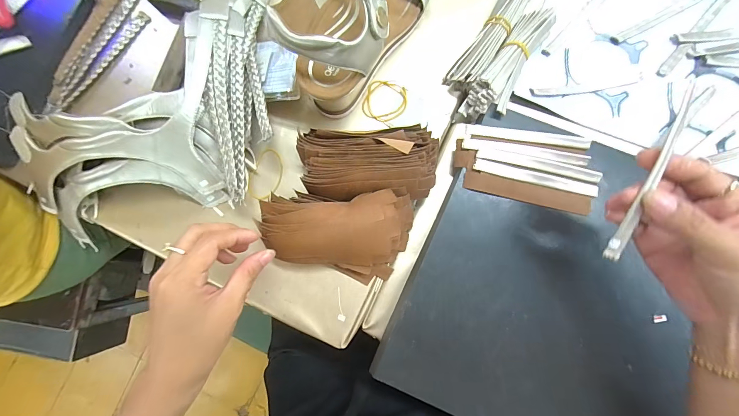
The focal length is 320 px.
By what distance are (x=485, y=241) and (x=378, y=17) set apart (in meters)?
0.229

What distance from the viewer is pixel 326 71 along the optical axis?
0.993 ft

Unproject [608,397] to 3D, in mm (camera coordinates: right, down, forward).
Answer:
(226, 179, 306)

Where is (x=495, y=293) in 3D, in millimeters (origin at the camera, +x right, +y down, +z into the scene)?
(124, 84, 317)

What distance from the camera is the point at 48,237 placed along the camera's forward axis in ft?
1.559

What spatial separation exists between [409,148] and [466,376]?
22.6cm

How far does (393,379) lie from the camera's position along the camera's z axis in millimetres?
309

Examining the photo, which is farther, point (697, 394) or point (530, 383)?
point (530, 383)

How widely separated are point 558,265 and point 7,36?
637 millimetres

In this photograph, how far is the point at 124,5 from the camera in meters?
0.383

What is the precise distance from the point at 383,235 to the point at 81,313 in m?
0.654

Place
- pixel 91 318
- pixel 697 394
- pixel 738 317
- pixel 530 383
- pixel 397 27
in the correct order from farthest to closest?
pixel 91 318, pixel 397 27, pixel 530 383, pixel 697 394, pixel 738 317

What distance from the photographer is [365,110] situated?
0.359 meters

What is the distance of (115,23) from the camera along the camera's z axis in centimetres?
38.3

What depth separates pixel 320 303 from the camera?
0.341 meters

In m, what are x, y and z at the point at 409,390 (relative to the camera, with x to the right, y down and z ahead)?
(0.038, 0.174, 0.307)

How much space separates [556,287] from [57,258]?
0.684 meters

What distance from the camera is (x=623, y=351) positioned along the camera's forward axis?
1.006ft

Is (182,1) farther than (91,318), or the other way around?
(91,318)

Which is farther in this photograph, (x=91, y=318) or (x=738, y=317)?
(x=91, y=318)

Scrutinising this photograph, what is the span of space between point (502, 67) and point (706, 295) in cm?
24.8

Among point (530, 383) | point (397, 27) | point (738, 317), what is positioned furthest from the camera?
point (397, 27)

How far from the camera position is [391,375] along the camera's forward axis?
12.21 inches
